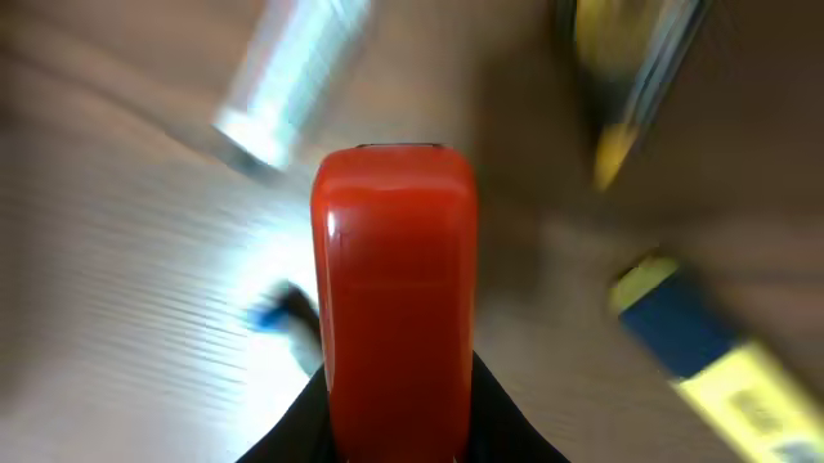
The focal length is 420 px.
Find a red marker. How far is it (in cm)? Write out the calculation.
Pixel: (394, 296)
Edge pixels: (319, 303), (473, 303)
Apparent size = 473 - 319 = 154 px
Actual size: about 2.2 cm
Distance = focal length * actual size / apparent size = 420 * 2.2 / 154 = 6.0 cm
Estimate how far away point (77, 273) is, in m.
0.16
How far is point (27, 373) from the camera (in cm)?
17.5
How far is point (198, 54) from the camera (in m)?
0.13
